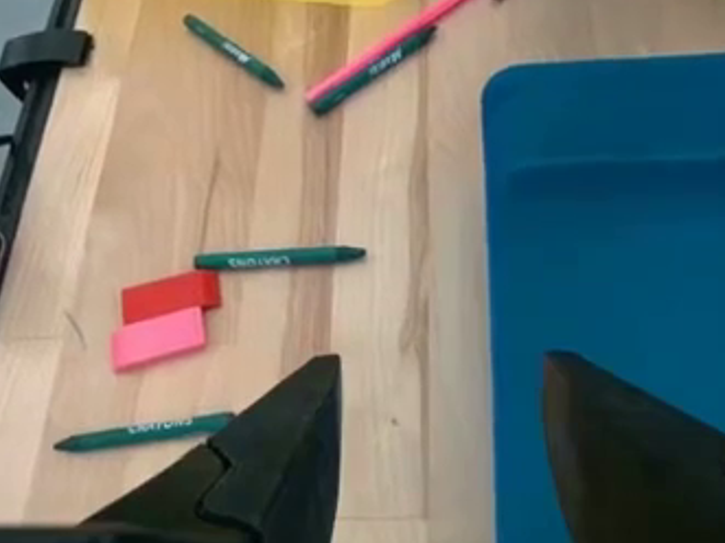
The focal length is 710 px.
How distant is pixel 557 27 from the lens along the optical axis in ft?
1.30

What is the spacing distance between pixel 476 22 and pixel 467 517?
0.887 ft

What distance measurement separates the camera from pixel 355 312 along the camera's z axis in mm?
342

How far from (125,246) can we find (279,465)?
0.33 metres

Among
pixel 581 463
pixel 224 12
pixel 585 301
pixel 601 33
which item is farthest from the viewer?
pixel 224 12

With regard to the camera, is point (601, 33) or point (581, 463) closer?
point (581, 463)

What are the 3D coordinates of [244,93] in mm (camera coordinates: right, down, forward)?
(-69, -104, 411)

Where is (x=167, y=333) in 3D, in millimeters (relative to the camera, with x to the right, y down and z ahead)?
(-95, 30, 347)

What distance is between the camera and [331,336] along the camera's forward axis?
33.8cm

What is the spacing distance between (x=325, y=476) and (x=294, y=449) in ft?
0.06

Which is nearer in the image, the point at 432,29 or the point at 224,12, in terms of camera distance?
the point at 432,29

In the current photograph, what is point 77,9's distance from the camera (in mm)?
463

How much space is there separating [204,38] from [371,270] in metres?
0.19

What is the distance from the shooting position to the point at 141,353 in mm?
345

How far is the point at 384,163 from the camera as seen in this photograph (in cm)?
37.5

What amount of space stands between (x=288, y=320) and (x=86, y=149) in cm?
16.9

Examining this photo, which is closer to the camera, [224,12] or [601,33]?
[601,33]

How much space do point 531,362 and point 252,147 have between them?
19.0 centimetres

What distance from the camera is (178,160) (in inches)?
15.65

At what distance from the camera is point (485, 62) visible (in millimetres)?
393

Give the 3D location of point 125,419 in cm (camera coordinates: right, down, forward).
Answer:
(-11.2, 7.0, 33.8)

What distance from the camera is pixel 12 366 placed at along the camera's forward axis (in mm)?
360

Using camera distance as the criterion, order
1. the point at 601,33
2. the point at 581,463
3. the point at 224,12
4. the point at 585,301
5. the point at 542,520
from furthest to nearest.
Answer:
the point at 224,12, the point at 601,33, the point at 585,301, the point at 542,520, the point at 581,463
